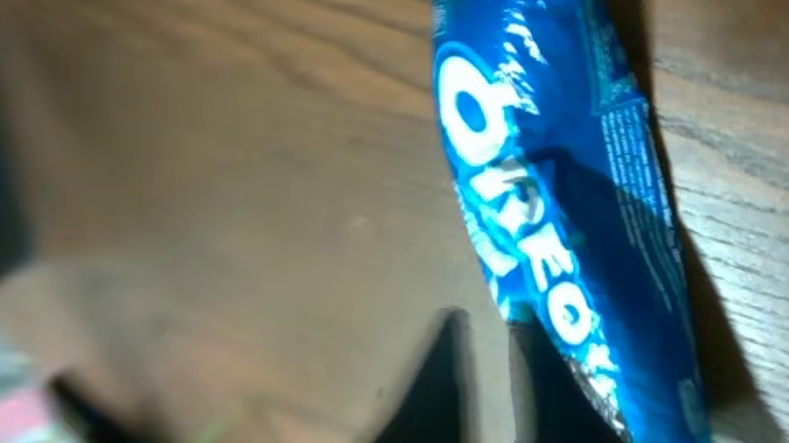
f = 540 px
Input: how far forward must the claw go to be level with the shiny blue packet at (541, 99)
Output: Approx. 45 mm.
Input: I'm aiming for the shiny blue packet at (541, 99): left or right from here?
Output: Right.
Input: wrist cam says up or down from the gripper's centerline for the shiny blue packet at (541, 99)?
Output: Up.
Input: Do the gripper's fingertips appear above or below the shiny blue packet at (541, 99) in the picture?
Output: Below.
